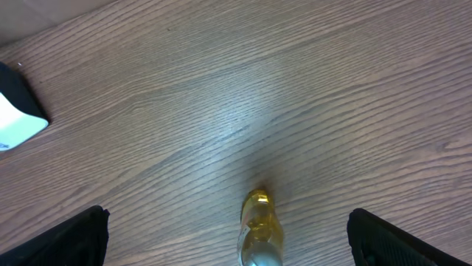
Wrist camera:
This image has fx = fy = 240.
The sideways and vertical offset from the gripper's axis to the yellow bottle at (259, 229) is 2.2 cm to the right and 9.3 cm down.
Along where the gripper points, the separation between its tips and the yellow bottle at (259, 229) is 8.3 cm.
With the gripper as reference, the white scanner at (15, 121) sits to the left.
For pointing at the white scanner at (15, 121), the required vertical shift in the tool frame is down.
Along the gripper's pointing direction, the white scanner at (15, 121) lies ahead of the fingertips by 22.4 cm.
